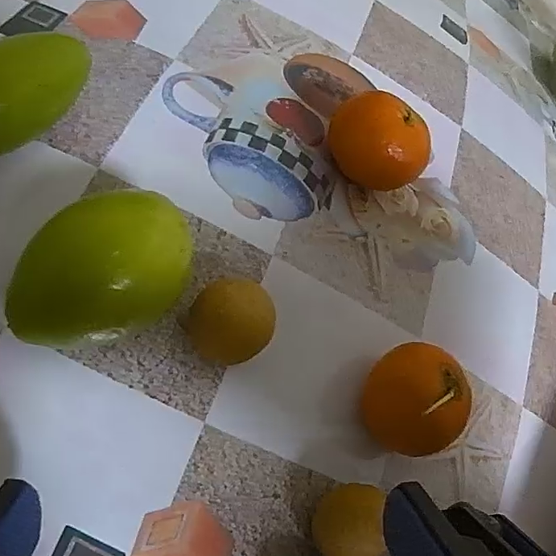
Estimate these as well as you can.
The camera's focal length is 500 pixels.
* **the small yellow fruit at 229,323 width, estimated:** 0.025m
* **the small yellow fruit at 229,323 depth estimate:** 0.135m
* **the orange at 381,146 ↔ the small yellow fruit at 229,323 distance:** 0.087m
